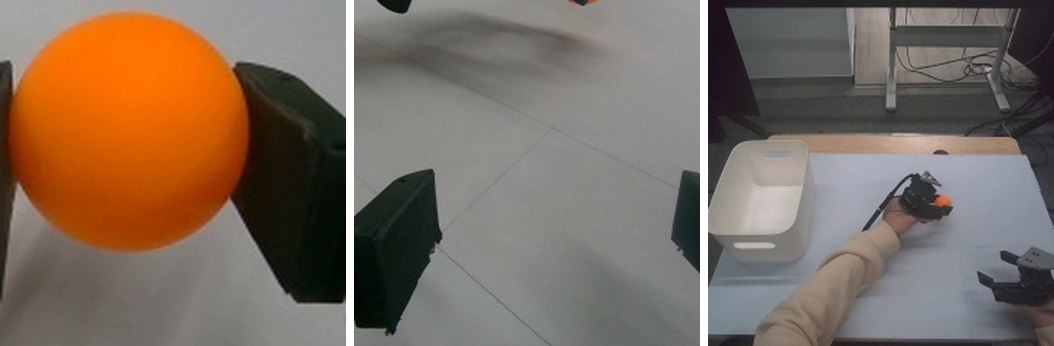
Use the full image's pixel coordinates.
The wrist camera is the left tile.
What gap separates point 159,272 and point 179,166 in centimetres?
5.7

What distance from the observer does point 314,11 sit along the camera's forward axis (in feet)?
0.67

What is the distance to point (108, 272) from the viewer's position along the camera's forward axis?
13.6 cm

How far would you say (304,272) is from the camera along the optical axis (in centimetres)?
9.1

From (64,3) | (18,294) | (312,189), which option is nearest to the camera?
(312,189)

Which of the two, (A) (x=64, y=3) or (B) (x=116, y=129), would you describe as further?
(A) (x=64, y=3)

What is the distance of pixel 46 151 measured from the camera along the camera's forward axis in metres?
0.09

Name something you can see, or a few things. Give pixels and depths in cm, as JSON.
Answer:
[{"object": "small orange plastic ball", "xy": [129, 129], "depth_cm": 8.8}]

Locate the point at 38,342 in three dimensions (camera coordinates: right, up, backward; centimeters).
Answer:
(-3.1, -3.9, -12.3)

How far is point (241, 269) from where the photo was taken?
0.488ft

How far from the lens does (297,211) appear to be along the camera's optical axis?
0.09m

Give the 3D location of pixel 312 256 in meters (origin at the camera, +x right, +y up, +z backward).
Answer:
(0.021, -0.013, -0.090)

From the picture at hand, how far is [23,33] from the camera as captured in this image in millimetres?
160

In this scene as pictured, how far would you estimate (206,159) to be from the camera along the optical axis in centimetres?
9.2

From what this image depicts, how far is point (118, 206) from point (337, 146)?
3.5 centimetres

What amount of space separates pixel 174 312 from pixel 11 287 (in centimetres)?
4.0

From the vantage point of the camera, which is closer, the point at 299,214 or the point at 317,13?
the point at 299,214

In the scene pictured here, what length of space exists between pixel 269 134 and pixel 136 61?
0.086ft
